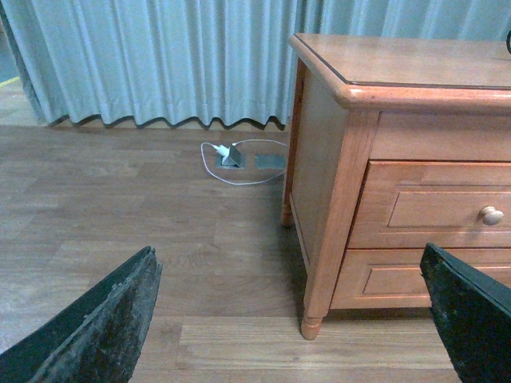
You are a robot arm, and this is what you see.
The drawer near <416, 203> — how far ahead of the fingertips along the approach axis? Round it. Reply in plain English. Roughly 30 cm.
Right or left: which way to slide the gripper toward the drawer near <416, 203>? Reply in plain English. I'm going with right.
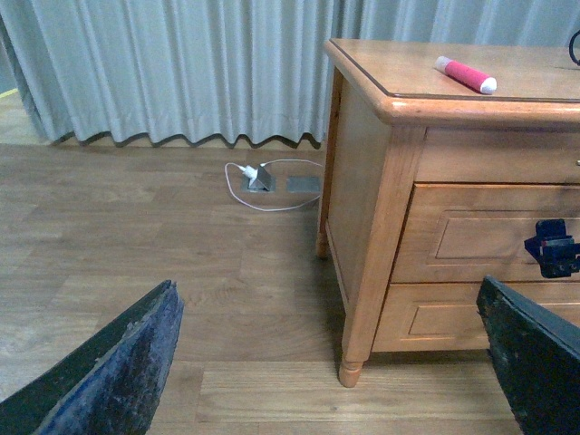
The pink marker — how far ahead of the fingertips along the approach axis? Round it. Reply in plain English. Roughly 30 cm.
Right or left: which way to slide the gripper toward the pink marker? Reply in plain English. I'm going with right.
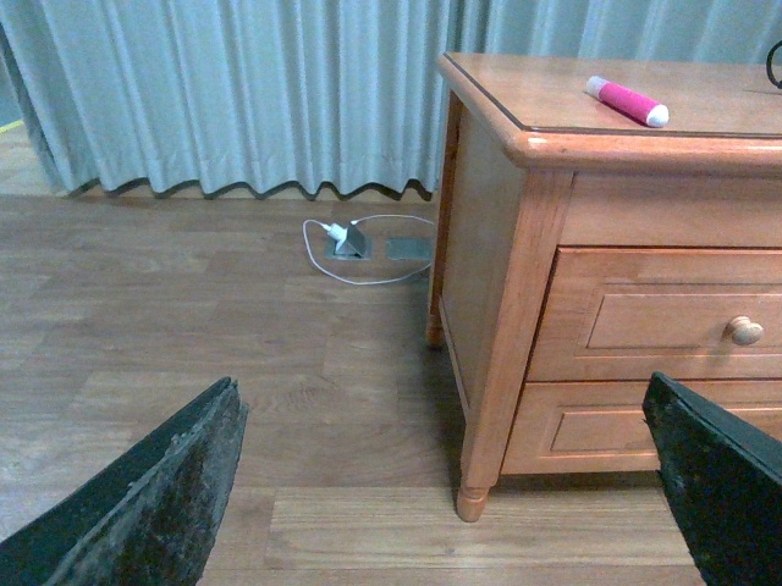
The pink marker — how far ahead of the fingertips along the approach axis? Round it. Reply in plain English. Roughly 29 cm.
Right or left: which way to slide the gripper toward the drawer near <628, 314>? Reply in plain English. I'm going with right.
